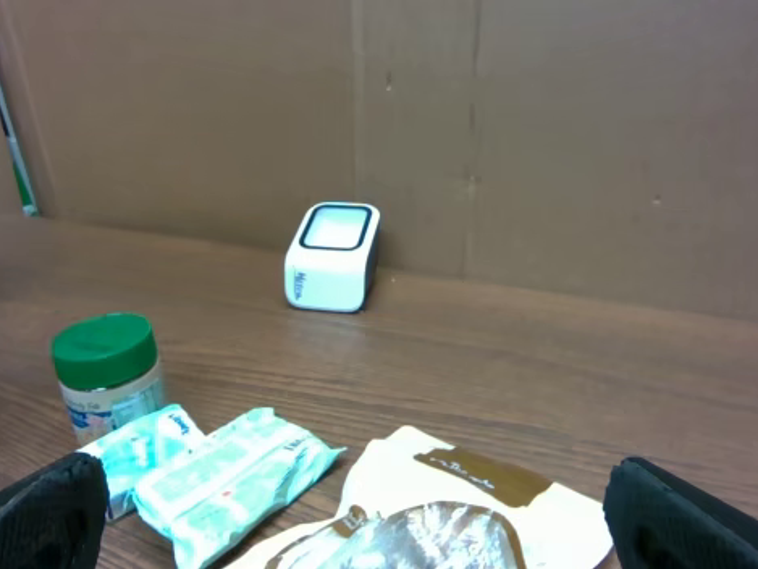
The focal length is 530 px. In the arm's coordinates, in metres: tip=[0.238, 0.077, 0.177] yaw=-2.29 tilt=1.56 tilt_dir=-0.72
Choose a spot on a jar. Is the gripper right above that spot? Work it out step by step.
Jar: pixel (104, 348)
Going straight down, the gripper lands: below the image
Gap right in the image ≈ -0.173 m
Gap up in the image ≈ 0.227 m
Image right, in the arm's axes = (cos(yaw), sin(yaw)) = (cos(-2.29), sin(-2.29)) = (-0.659, -0.752)
Image up, in the arm's axes = (-sin(yaw), cos(yaw)) = (0.752, -0.659)
Move = gap right * image right + gap up * image up = -0.173 * (-0.659, -0.752) + 0.227 * (0.752, -0.659) = (0.285, -0.019) m
Target = tip + move = (0.238, 0.077) + (0.285, -0.019) = (0.523, 0.058) m
Length of the move = sqrt(0.285^2 + (-0.019)^2) = 0.286 m
Lined up (within 0.02 m)? 0.286 >= 0.02, so no
